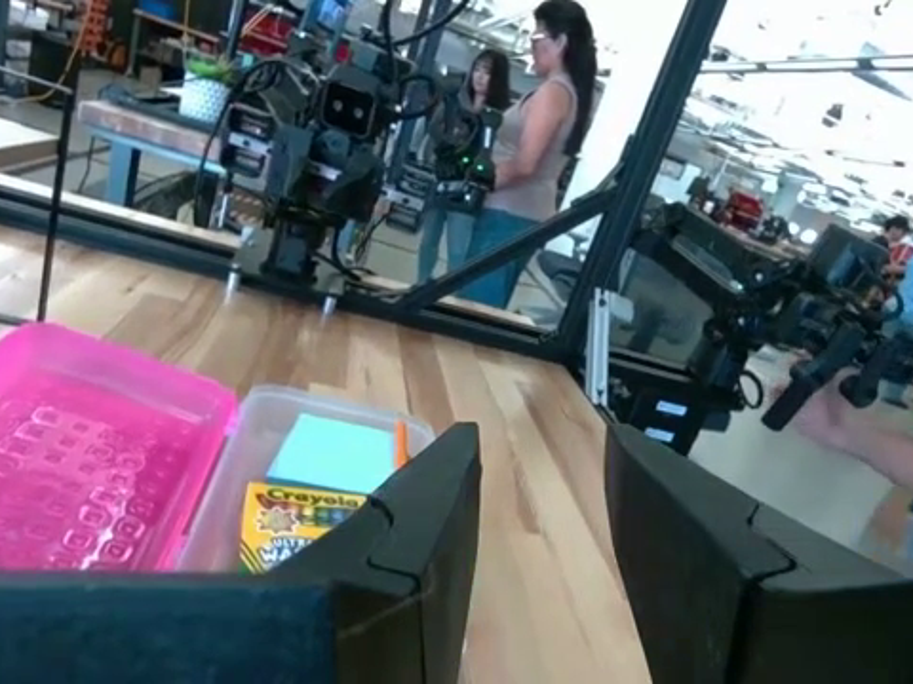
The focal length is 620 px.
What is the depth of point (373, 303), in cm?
72.8
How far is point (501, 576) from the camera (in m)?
0.378
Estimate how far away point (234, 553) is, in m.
0.284
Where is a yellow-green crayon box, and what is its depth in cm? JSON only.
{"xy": [291, 513], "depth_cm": 31.5}
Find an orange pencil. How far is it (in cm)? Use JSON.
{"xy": [402, 428], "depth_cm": 43.6}
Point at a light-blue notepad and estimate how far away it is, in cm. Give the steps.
Location: (333, 455)
Endpoints: (280, 446), (395, 462)
Span in pixels = √((395 - 280)² + (462 - 446)²) = 116 px
Real span ≈ 7.2 cm
Distance from the camera = focal length · real span / span in pixels = 620 · 7.2 / 116 = 38.5 cm
